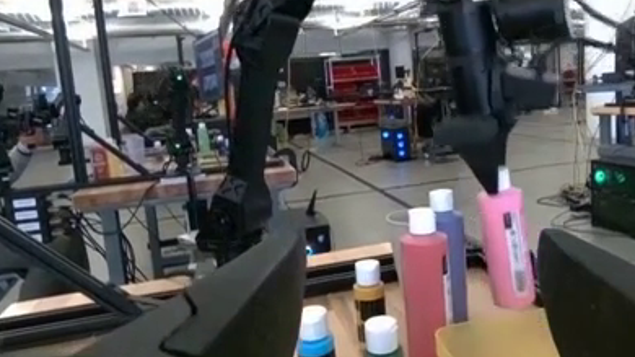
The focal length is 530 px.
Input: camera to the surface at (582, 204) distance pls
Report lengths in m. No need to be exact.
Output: 3.8
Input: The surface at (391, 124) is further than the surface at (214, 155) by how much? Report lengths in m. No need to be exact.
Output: 3.2
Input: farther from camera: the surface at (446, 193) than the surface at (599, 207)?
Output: nope
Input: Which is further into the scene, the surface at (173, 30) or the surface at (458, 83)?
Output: surface at (173, 30)
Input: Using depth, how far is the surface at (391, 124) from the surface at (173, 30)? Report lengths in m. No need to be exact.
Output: 2.3
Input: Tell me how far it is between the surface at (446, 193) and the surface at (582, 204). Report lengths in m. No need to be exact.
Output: 3.7
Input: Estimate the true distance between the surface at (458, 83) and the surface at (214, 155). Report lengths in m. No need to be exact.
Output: 1.9
